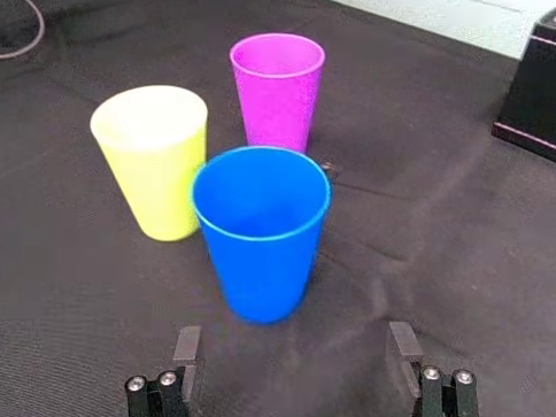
Query: how much behind the spot at pixel (x=63, y=165) is the spot at pixel (x=123, y=12)
Use mm.
Result: 216 mm
Query: how much behind the spot at pixel (x=285, y=369) is the spot at pixel (x=329, y=71)
Use mm.
Result: 220 mm
Query: how much behind the spot at pixel (x=80, y=386) is the spot at pixel (x=404, y=178)
Use mm.
Result: 115 mm
Query: What's the camera depth reading for the spot at pixel (x=89, y=379) in mm?
Result: 225 mm
Query: How far is the spot at pixel (x=329, y=71) to the spot at pixel (x=63, y=165) in mm?
Result: 263 mm
Query: Distance, the spot at pixel (x=285, y=369) to the spot at pixel (x=89, y=379) in mm?
Result: 99 mm
